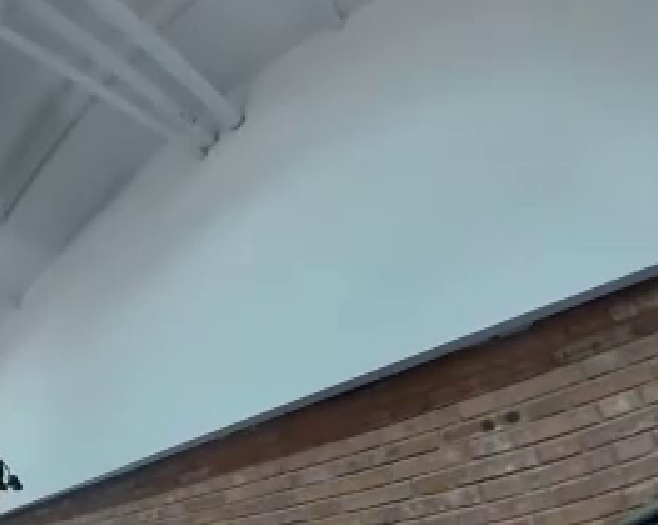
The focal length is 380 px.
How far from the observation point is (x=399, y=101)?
1.366 m

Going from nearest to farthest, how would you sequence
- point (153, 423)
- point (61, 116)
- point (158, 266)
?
point (153, 423) → point (158, 266) → point (61, 116)

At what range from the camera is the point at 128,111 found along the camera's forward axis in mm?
1525

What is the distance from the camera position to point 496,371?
0.974 m

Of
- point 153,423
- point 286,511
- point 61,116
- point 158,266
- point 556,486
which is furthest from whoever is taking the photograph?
point 61,116

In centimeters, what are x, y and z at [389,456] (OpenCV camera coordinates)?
(18.6, 55.1, 99.0)

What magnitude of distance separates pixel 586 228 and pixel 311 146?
0.967m

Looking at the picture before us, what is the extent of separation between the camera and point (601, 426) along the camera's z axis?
0.792 m

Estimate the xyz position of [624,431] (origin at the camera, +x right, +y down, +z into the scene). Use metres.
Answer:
(0.759, 0.363, 0.762)

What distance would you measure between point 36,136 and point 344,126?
173.5 centimetres

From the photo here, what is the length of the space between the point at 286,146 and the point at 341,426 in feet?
3.577

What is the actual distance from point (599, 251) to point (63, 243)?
9.567 ft

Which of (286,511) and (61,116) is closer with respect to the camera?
(286,511)

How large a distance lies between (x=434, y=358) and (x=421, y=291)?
21.0cm

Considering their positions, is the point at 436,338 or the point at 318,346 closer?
the point at 436,338

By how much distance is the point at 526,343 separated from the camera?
973 millimetres

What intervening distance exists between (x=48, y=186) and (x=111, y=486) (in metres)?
1.822

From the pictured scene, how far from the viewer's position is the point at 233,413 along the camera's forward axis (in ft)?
3.752

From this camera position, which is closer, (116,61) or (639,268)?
(639,268)

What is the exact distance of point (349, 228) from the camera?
4.046ft

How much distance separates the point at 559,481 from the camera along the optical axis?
2.533ft

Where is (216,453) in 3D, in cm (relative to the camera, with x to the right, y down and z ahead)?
(-43.1, 71.0, 125.9)

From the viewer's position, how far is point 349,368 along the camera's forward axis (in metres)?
1.031
